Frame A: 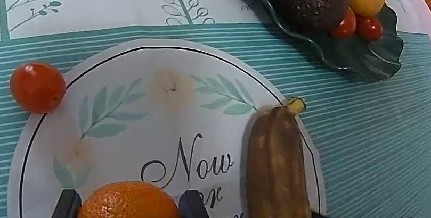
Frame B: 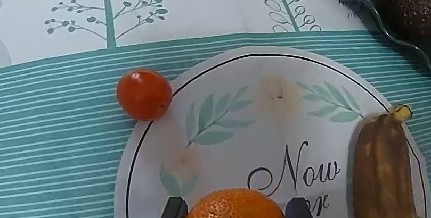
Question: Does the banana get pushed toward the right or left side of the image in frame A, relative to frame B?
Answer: left

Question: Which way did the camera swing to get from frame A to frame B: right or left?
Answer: left

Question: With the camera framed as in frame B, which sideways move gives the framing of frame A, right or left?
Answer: right

